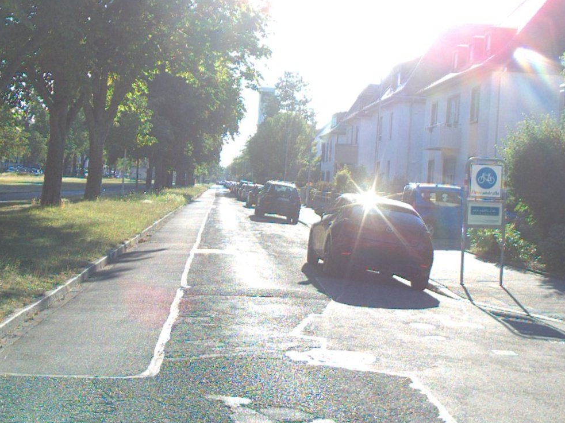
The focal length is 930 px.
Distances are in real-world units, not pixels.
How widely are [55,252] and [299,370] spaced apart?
9.19m

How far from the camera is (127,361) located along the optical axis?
7940mm

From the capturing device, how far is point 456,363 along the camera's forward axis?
8385 millimetres

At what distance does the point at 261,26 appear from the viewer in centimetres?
3655

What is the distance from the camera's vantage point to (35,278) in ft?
40.9

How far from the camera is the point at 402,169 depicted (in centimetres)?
6125

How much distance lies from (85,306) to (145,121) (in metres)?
48.5

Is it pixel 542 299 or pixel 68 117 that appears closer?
pixel 542 299

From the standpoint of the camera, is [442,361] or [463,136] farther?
[463,136]

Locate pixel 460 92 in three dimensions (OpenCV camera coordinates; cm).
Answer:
(879, -562, 4648)

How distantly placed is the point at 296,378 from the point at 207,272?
8.35 m

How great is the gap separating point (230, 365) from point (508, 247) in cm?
1670

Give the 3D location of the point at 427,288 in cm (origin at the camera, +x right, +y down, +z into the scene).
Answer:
(252, 128, 1637)

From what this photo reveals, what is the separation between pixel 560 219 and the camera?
23526mm

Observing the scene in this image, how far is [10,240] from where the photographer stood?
17010 millimetres

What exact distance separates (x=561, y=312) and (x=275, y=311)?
17.2 ft

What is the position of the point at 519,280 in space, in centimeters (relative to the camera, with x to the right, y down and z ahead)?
(445, 124, 1785)

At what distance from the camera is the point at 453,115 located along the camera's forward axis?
159 feet

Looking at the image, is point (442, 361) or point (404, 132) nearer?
point (442, 361)

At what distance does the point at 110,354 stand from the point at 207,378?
134 cm

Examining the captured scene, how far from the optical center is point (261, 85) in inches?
1472

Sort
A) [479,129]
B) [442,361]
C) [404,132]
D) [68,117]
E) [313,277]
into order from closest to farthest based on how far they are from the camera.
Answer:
[442,361], [313,277], [68,117], [479,129], [404,132]

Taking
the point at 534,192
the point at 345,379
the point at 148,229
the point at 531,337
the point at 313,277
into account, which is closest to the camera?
the point at 345,379
